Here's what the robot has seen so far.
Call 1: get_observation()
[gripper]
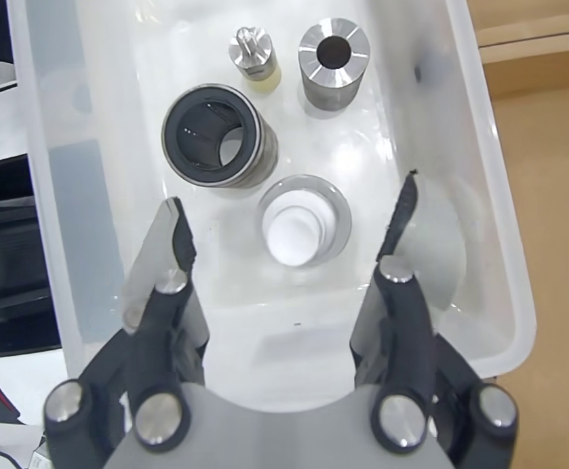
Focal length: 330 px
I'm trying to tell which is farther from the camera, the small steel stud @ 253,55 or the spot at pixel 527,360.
The spot at pixel 527,360 sits farther back.
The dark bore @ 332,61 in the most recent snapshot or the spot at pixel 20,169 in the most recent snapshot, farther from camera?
I'd go with the spot at pixel 20,169 in the most recent snapshot.
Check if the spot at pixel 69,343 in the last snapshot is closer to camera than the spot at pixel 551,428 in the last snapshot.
yes
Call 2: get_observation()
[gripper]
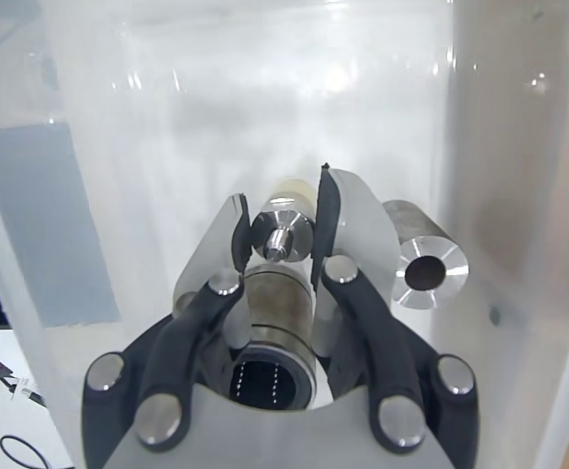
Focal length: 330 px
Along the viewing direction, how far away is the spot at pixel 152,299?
22.2 cm.
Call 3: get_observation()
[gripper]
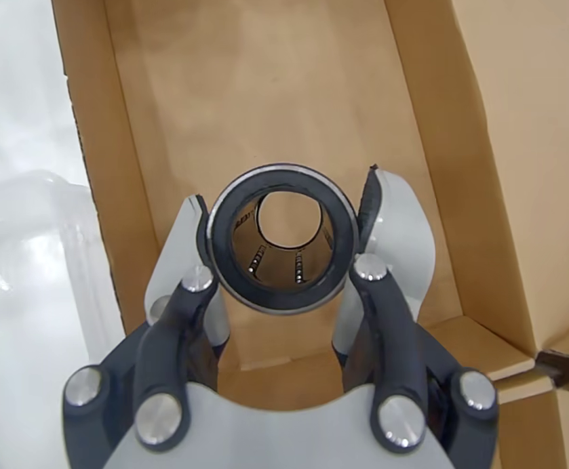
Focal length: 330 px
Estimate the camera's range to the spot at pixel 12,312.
That's 25.2 cm.
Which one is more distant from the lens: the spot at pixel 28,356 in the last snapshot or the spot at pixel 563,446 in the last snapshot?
It's the spot at pixel 28,356 in the last snapshot.
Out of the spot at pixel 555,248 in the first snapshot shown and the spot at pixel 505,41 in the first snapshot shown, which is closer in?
The spot at pixel 505,41 in the first snapshot shown is the nearer one.
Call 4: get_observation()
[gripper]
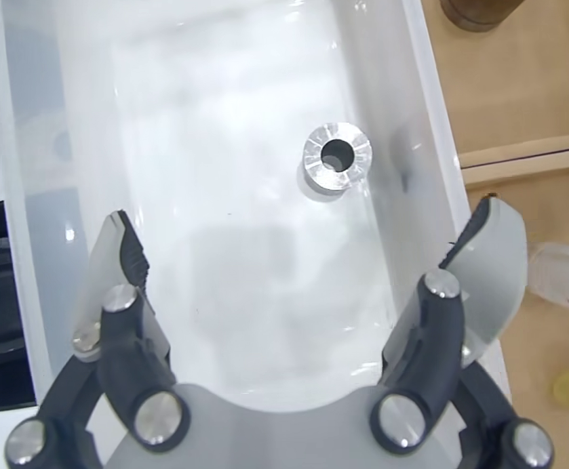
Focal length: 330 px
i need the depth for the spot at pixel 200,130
Its depth is about 22.8 cm.
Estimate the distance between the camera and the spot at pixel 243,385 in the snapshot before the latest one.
It's 22.4 cm away.
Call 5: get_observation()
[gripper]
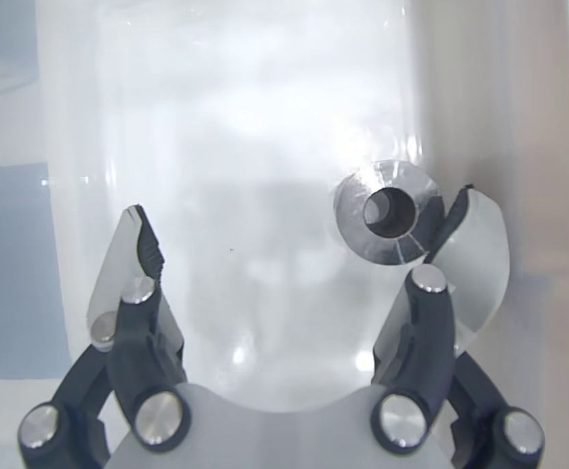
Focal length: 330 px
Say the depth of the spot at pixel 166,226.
18.2 cm, roughly.
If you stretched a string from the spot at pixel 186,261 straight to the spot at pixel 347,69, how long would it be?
They're about 13.4 cm apart.
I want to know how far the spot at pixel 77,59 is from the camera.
Around 17.4 cm.
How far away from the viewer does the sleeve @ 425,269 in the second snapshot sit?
About 14.6 cm from the camera.
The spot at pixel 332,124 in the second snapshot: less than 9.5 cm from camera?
no
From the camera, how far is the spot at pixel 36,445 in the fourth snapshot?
Estimated at 7.1 cm.
